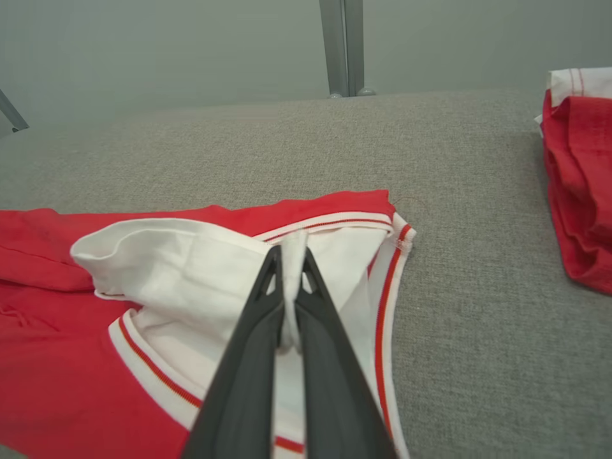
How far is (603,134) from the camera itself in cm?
18.3

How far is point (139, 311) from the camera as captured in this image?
172 mm

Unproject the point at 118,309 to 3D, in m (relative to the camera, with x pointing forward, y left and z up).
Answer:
(0.179, 0.112, -0.048)

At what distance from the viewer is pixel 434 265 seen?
17.9 centimetres

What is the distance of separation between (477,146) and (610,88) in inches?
3.07

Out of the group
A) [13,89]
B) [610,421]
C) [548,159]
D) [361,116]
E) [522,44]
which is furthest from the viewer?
[13,89]

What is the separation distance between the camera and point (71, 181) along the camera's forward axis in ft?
1.020

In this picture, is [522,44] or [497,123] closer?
[497,123]

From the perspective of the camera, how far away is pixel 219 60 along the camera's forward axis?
639mm

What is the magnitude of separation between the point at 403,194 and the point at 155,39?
0.667 m

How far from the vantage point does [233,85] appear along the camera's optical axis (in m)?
0.676

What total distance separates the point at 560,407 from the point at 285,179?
0.202 m

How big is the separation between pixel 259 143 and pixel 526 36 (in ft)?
1.599

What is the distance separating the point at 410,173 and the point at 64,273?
25.1cm

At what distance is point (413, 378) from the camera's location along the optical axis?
0.145 metres

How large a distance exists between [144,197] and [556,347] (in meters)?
0.289

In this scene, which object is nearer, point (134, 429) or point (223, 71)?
point (134, 429)

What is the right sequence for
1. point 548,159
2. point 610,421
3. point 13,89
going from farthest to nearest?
point 13,89 → point 548,159 → point 610,421

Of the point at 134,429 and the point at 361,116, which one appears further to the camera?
the point at 361,116

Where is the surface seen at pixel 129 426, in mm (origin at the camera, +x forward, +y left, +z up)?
(141, 84, -94)

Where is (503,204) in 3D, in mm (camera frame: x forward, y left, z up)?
(202, -121, 16)

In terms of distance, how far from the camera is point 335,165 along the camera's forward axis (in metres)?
0.253

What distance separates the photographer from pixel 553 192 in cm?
19.4
